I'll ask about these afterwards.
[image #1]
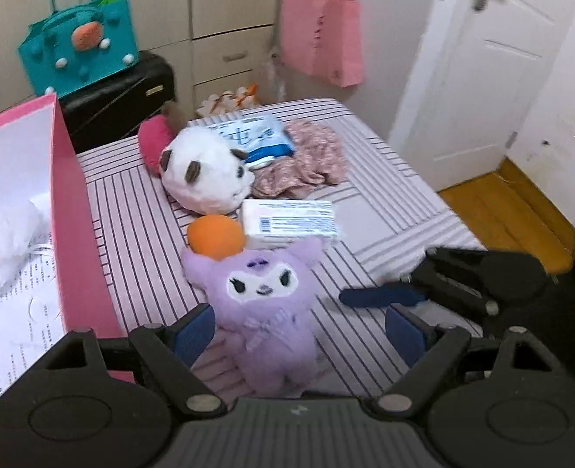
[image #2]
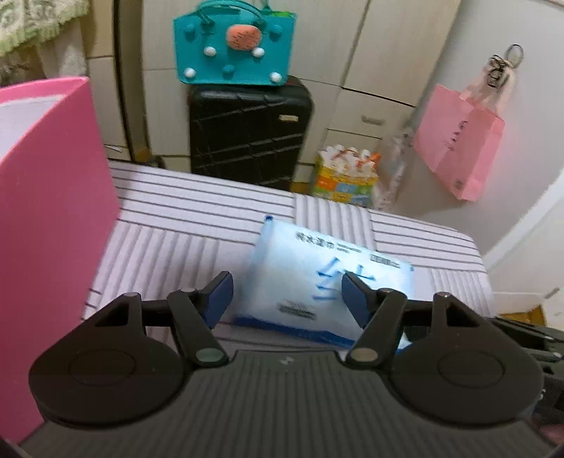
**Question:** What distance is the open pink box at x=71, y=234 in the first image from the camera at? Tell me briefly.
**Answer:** Depth: 17.0 centimetres.

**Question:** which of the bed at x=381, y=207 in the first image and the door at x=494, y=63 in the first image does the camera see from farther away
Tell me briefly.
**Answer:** The door, it's more distant.

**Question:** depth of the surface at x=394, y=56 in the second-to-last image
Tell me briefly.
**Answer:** 73.6 centimetres, roughly.

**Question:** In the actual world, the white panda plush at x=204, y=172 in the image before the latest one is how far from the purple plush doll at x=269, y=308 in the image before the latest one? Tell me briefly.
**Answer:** That's roughly 11.5 centimetres.

